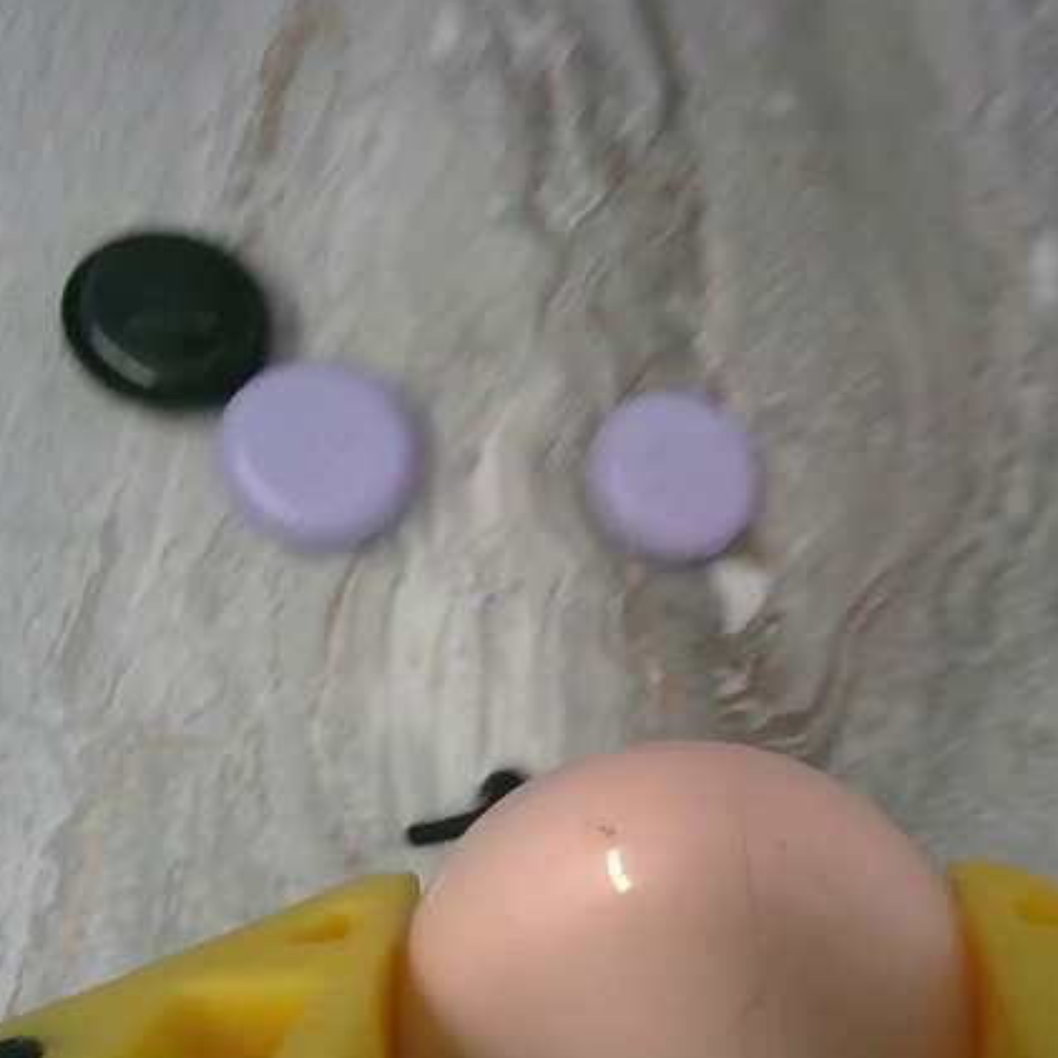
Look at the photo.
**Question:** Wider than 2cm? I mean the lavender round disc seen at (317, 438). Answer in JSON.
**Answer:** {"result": true}

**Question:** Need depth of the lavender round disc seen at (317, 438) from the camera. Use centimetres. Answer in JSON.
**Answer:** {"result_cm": 24.5}

